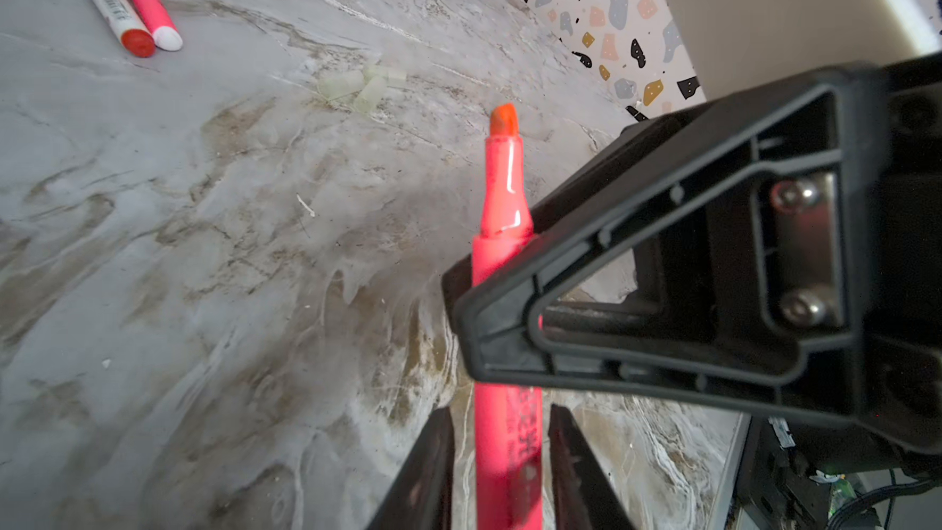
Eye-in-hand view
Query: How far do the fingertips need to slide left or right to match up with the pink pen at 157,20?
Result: 9.0 in left, more or less.
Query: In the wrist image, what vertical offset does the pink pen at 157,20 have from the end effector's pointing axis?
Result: It's 3.7 in up.
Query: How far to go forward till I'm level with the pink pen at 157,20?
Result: Around 8.4 in to go.
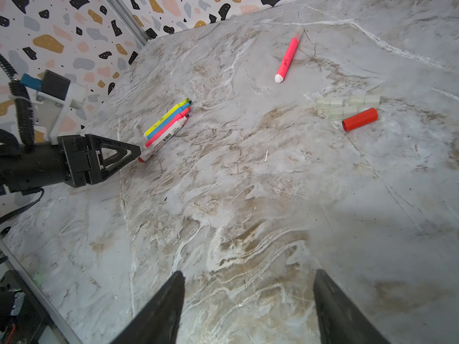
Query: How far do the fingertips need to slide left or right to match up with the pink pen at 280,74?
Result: 2.4 in right, more or less.
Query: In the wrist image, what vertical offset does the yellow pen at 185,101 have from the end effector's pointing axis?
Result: It's 0.9 in up.
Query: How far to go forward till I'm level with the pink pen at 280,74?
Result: Around 12.2 in to go.
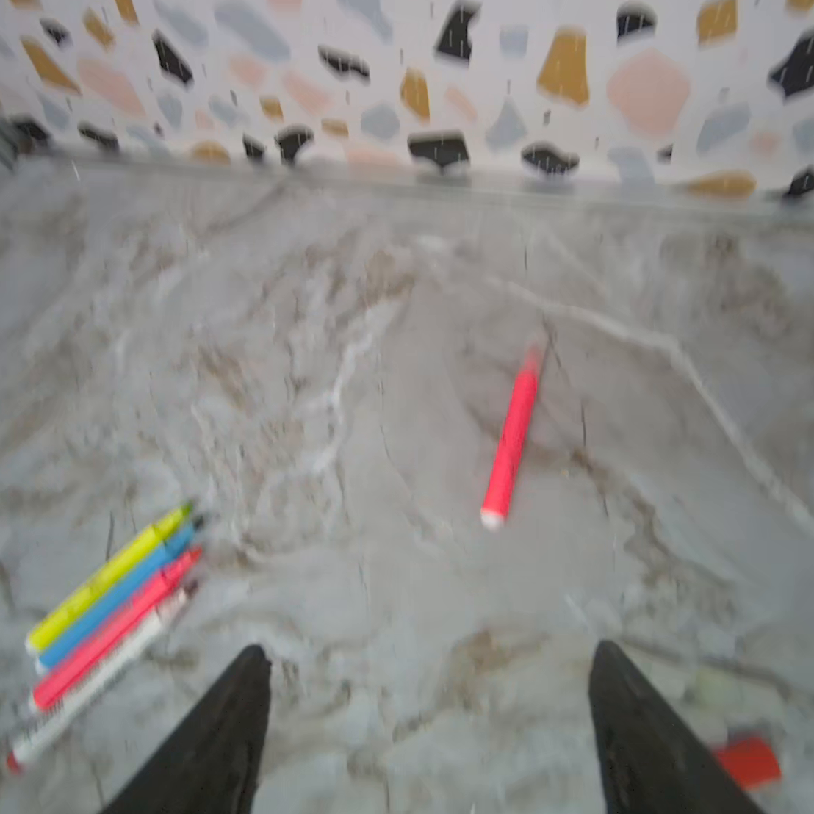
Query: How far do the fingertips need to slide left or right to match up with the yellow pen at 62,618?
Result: 9.1 in left, more or less.
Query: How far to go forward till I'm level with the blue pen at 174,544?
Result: Around 7.4 in to go.
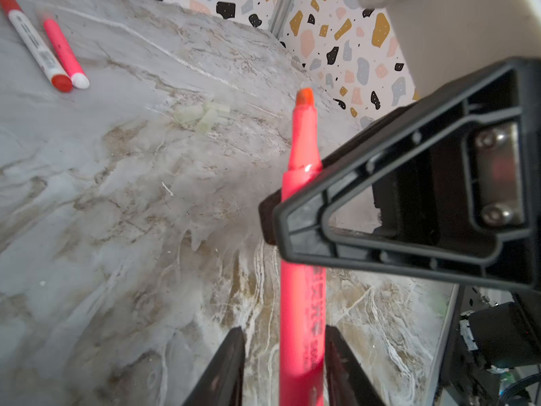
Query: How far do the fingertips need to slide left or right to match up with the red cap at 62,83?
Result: 8.6 in left, more or less.
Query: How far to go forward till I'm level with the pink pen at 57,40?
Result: Around 9.8 in to go.
